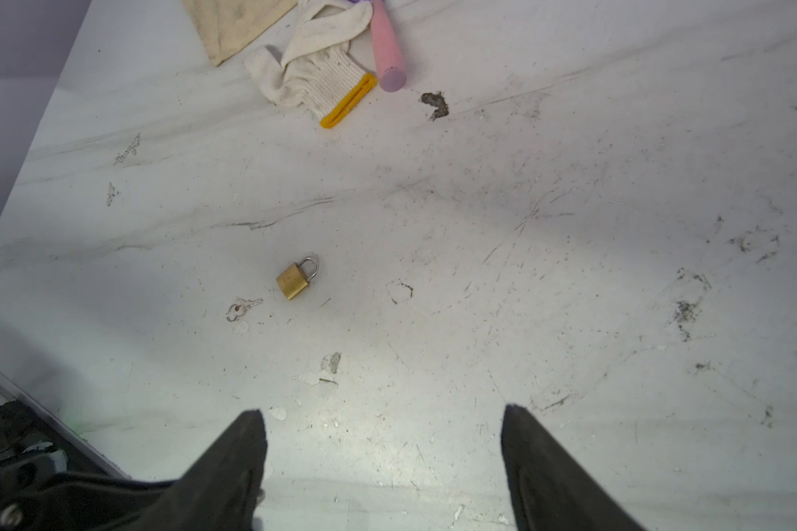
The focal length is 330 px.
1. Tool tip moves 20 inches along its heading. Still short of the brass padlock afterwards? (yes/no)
No
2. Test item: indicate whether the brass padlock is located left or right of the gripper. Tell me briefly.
To grasp the brass padlock, the jaws have to slide left.
